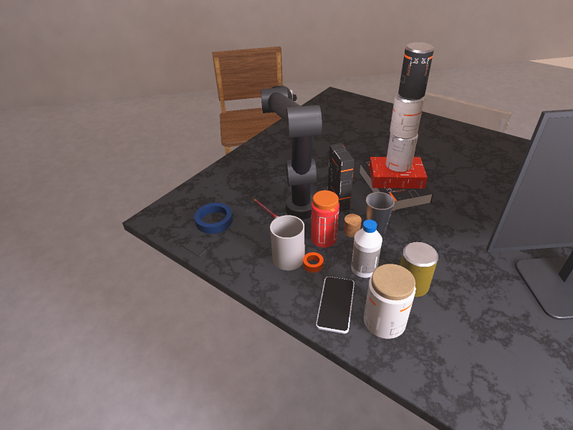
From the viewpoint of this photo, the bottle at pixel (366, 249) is 92.0 centimetres away.
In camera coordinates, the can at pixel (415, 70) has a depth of 97.8 centimetres.
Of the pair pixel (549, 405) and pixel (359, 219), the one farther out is pixel (359, 219).
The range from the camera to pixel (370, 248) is 91.6 centimetres.
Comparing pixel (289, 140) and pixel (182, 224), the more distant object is pixel (289, 140).
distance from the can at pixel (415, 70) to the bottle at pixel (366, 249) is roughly 44.5 centimetres
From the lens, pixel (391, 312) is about 78.9 centimetres away.
